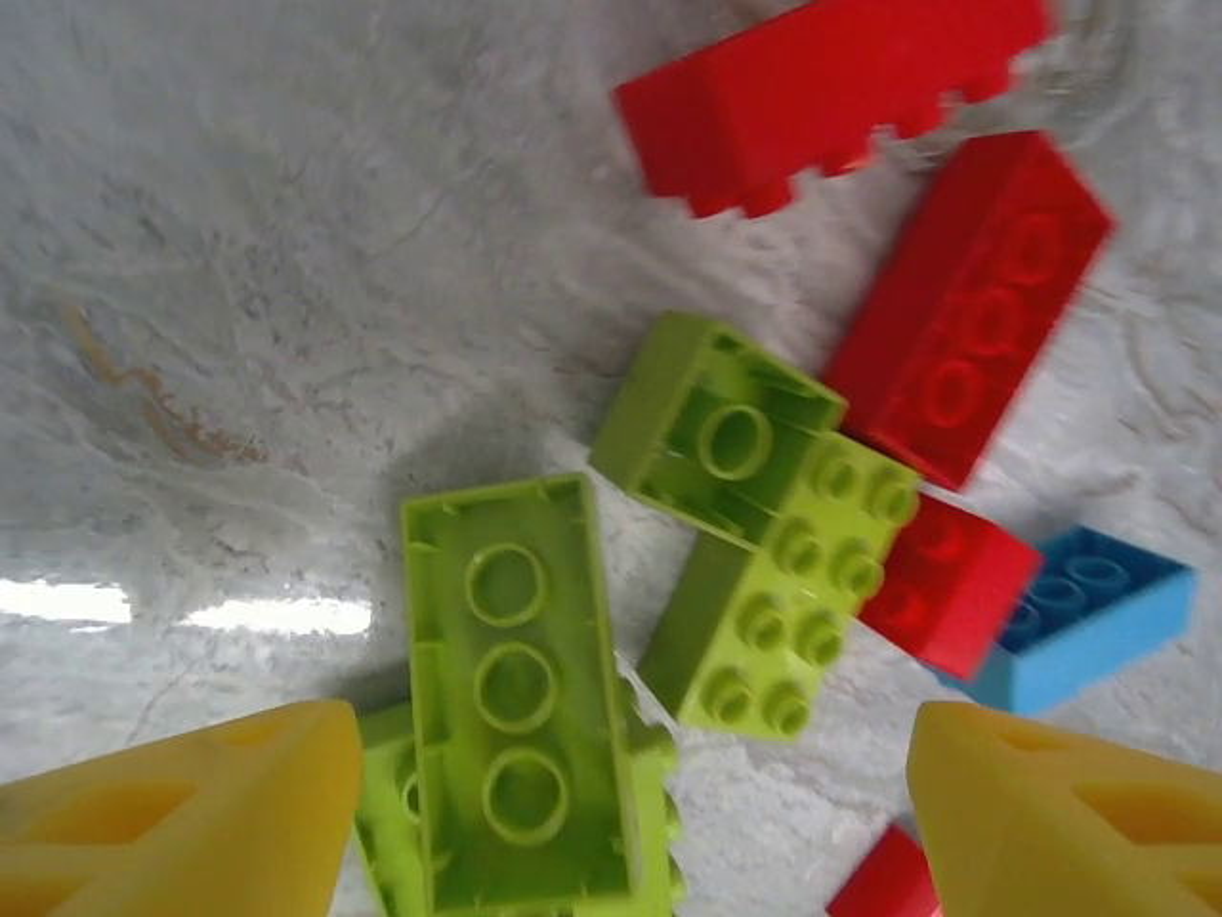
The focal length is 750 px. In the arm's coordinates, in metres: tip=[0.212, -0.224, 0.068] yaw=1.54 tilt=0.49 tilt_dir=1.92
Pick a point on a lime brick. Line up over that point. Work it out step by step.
Lime brick: pixel (516, 707)
Spot straight below the gripper: (549, 638)
Offset right in the image ≈ -0.006 m
Offset up in the image ≈ -0.010 m
Image right, in the arm's axes = (cos(yaw), sin(yaw)) = (cos(1.54), sin(1.54)) = (0.031, 1.000)
Image up, in the arm's axes = (-sin(yaw), cos(yaw)) = (-1.000, 0.031)
Move = offset right × image right + offset up × image up = -0.006 × (0.031, 1.000) + (-0.010) × (-1.000, 0.031) = (0.010, -0.006) m
Target = tip + move = (0.212, -0.224) + (0.010, -0.006) = (0.222, -0.230) m
Distance to move = √(0.010² + (-0.006)²) = 0.012 m
Lined up before moving (within 0.02 m)? 0.012 < 0.02, so yes
